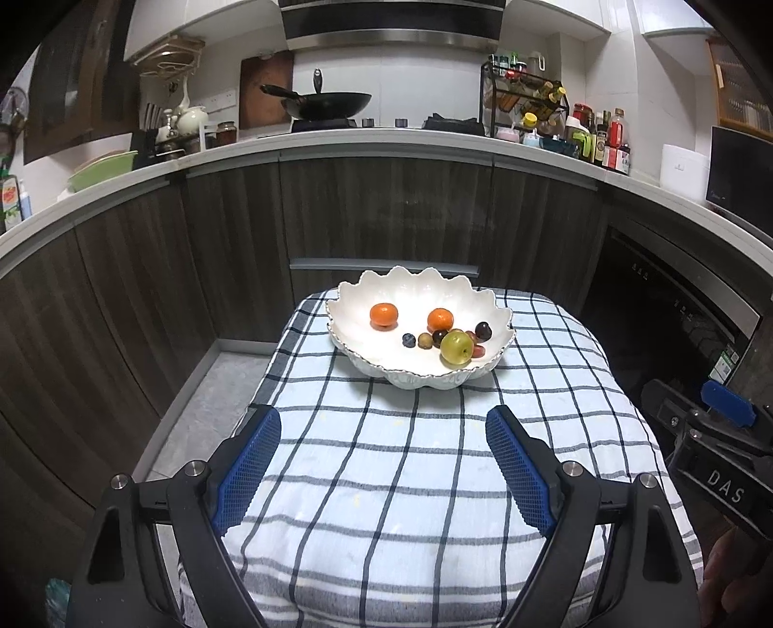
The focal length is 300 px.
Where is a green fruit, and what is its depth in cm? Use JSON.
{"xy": [457, 345], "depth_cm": 40.1}
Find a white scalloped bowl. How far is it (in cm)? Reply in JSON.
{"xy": [377, 351], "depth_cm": 44.2}
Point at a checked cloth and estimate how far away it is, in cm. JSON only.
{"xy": [382, 515], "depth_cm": 24.6}
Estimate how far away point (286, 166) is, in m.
0.704
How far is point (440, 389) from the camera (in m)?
0.392
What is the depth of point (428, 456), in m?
0.306
